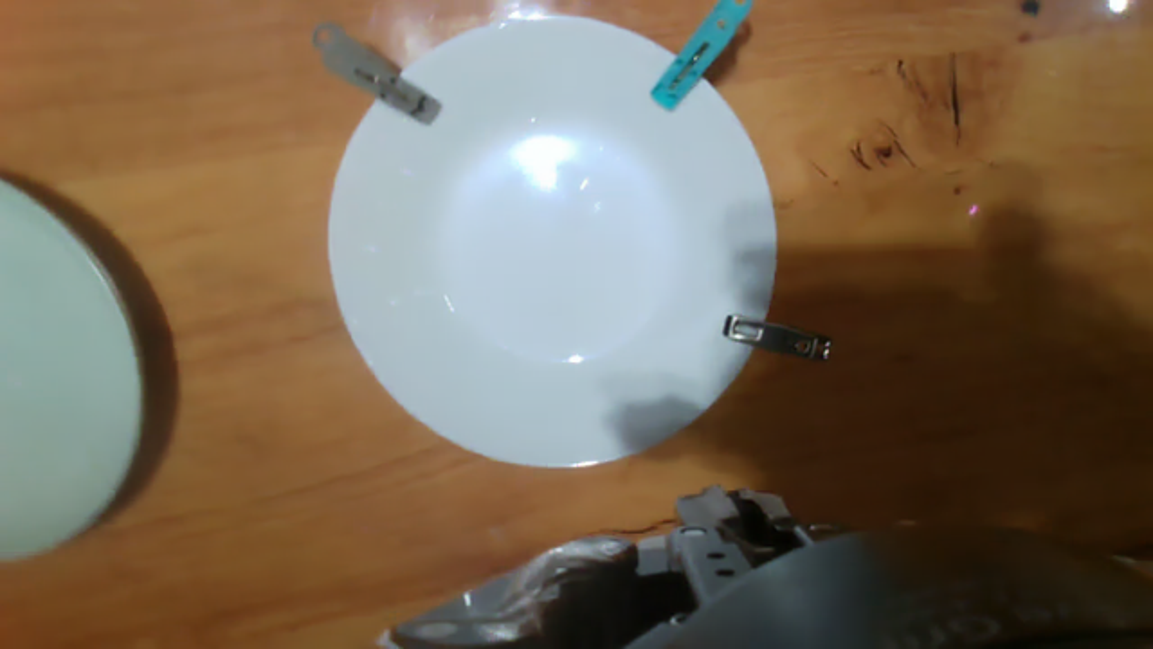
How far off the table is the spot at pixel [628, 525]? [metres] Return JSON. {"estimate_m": 0.000}
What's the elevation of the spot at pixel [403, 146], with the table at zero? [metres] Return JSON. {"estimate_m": 0.025}
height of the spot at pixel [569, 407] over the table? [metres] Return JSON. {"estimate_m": 0.018}
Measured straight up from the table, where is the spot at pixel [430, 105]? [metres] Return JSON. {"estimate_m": 0.028}
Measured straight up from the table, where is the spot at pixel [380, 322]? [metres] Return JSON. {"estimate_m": 0.028}
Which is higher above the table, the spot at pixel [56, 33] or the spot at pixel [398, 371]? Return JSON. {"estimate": "spot at pixel [398, 371]"}
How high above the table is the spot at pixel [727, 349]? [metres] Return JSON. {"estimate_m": 0.029}
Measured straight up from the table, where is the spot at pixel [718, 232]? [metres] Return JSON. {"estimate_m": 0.022}
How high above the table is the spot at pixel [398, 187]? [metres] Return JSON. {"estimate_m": 0.022}
